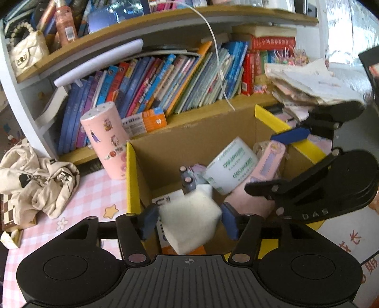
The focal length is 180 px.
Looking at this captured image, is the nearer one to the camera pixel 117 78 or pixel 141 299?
pixel 141 299

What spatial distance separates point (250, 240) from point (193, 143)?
24.3 centimetres

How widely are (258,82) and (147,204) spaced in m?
0.518

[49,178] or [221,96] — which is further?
[221,96]

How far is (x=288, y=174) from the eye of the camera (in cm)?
25.7

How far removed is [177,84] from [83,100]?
0.264 m

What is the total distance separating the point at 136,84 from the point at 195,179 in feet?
1.019

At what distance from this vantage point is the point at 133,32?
35.5cm

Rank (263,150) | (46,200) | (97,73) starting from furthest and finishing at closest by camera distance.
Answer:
(97,73) > (46,200) > (263,150)

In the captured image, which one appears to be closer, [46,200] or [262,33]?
[46,200]

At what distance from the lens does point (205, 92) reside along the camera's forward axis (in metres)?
0.486

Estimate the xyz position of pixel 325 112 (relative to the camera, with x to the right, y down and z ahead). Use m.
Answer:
(0.150, -0.057, 0.149)

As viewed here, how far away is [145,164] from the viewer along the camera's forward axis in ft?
0.984

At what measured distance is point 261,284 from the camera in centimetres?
4.5

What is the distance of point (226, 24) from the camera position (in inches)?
18.31

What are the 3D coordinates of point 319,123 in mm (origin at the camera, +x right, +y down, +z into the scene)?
(137, -43, 147)

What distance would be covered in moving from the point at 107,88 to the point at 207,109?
289 millimetres

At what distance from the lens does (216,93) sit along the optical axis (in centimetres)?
50.1

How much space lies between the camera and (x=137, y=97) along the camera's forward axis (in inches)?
17.34

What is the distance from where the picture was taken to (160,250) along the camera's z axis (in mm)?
208

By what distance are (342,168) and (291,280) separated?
98 mm

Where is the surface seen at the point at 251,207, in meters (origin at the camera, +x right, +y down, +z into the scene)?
(0.076, 0.054, 0.205)

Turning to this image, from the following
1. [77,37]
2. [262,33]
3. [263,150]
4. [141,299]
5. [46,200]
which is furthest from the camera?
[262,33]
